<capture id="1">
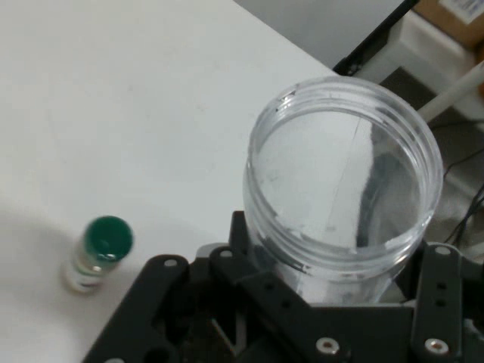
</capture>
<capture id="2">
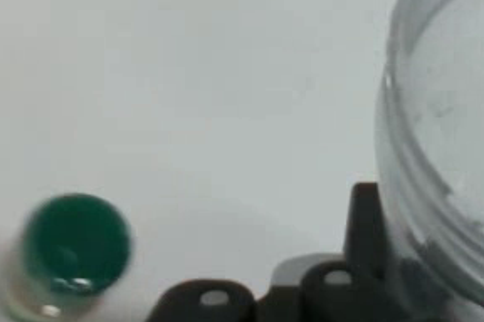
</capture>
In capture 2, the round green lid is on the left.
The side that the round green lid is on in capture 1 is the left.
